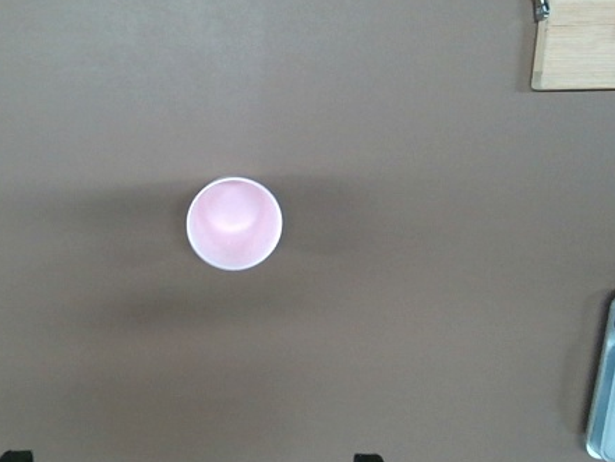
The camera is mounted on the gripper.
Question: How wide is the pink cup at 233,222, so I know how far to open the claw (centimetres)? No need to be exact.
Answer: Around 9 cm, I'd say.

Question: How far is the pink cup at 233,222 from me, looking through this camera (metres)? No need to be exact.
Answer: Depth: 0.51 m.

